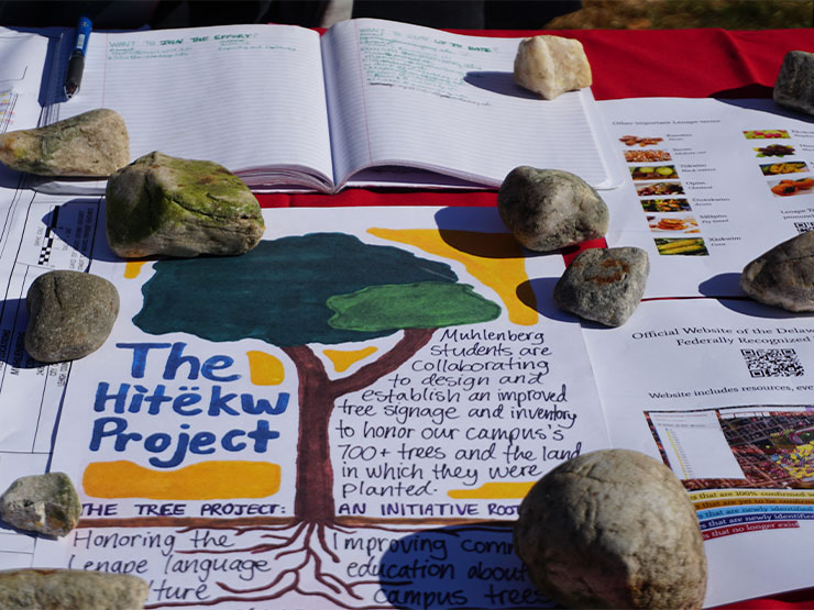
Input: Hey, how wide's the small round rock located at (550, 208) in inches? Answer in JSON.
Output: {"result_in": 3}
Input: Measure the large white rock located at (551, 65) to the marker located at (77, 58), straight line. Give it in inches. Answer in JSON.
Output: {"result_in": 14}
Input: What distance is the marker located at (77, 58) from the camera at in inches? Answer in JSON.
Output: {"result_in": 38}
